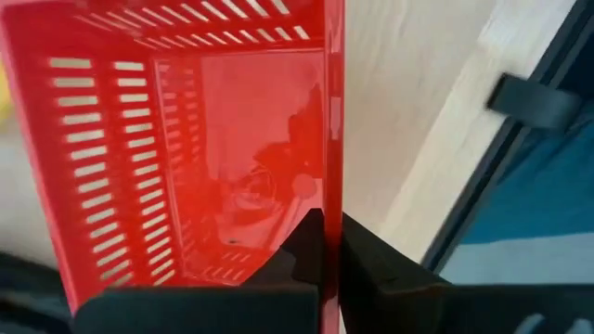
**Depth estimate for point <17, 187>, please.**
Its depth is about 24.3 centimetres.

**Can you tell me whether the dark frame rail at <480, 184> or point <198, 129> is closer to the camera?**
Point <198, 129>.

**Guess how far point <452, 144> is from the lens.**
22.2 centimetres from the camera.

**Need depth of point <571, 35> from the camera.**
Estimated at 19.7 centimetres.

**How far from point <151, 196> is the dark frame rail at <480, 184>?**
Around 23.5 centimetres.

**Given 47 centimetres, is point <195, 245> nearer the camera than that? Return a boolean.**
True

